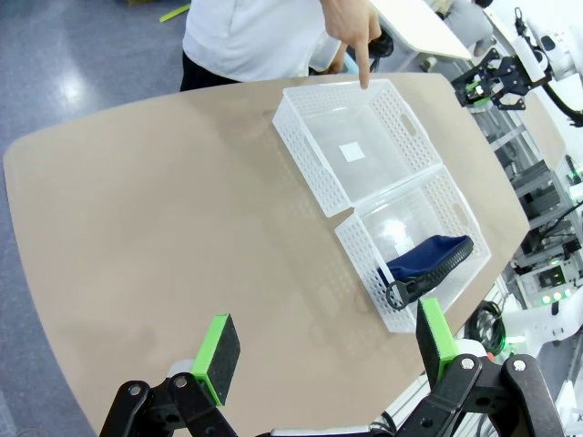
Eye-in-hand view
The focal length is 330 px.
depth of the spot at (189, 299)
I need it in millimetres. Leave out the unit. 391
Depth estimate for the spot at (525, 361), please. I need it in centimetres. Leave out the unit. 7.7
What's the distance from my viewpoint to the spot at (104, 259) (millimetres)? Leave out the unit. 357
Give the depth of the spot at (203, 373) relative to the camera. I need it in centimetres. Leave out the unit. 10.2
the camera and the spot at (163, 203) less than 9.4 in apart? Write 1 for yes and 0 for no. 0
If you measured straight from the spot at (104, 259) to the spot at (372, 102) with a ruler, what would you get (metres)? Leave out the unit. 0.596
